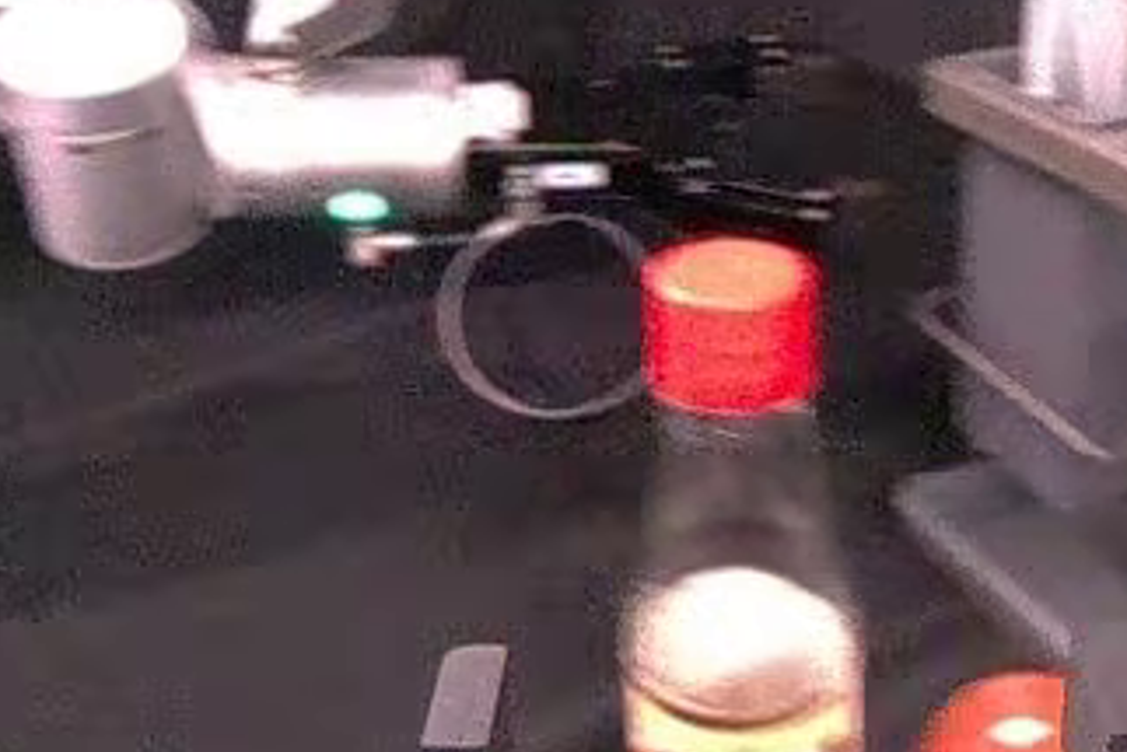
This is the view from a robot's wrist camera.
* **the red cap at (733, 306)_width (millimeters):** 31
* **estimated depth of the bottle at (740, 638) (millimeters):** 254
